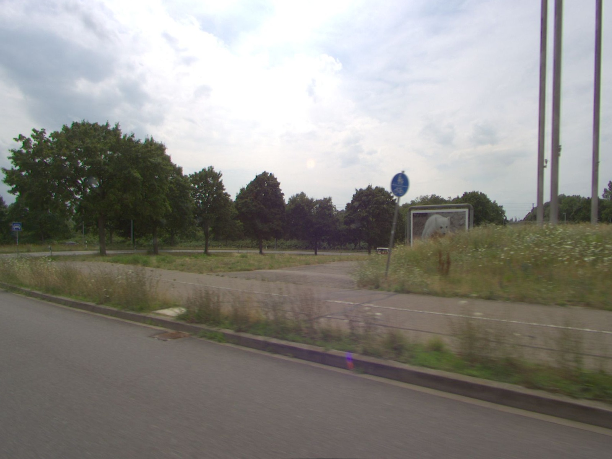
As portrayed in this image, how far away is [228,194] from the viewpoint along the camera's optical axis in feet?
195

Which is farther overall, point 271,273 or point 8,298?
point 271,273

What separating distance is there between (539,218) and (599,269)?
922cm

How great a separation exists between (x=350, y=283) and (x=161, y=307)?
4.97m

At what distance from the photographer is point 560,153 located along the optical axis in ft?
47.8

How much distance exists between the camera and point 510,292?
753 centimetres

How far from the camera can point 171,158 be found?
50.4 meters

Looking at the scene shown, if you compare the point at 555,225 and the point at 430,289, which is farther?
the point at 555,225

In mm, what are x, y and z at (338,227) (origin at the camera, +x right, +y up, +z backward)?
(5902, 254, -66817)

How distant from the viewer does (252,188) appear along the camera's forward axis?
64180mm

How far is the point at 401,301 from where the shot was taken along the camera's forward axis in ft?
24.8

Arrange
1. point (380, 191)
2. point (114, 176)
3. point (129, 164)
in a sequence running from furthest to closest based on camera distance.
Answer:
point (380, 191), point (114, 176), point (129, 164)

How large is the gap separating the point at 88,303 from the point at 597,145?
2273 centimetres

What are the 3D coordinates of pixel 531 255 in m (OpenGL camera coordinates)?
(6.86, -0.76, -11.05)

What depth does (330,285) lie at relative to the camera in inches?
395

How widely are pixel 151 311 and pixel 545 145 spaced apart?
1862 cm

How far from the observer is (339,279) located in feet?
37.6

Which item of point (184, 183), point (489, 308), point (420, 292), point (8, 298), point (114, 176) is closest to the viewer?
point (489, 308)

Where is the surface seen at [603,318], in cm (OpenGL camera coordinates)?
(471, -136, -570)

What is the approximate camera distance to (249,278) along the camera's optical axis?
39.0 feet

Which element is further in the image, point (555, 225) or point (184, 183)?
point (184, 183)

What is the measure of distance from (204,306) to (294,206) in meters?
61.0

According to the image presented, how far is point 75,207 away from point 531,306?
35560 mm
